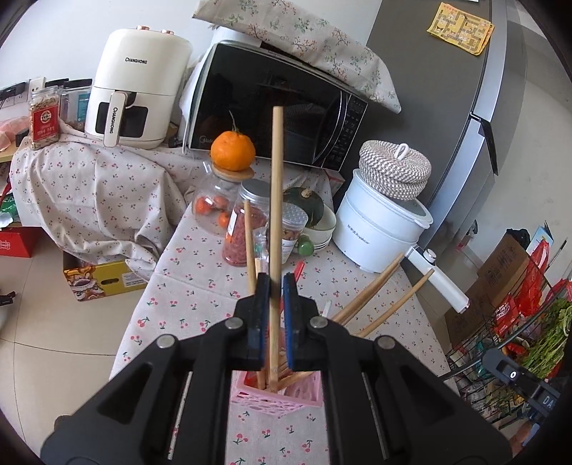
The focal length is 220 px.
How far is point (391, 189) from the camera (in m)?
0.39
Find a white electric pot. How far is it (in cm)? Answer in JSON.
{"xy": [382, 233], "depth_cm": 42.7}
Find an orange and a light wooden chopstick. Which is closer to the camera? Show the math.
Orange: at (232, 150), depth ≈ 35.9 cm
Light wooden chopstick: at (275, 200), depth ≈ 13.7 cm
Comparison: 13.7 < 35.9
Answer: light wooden chopstick
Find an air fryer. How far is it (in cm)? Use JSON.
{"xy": [136, 93], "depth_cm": 33.9}
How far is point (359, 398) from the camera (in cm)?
4.3
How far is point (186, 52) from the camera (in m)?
0.37
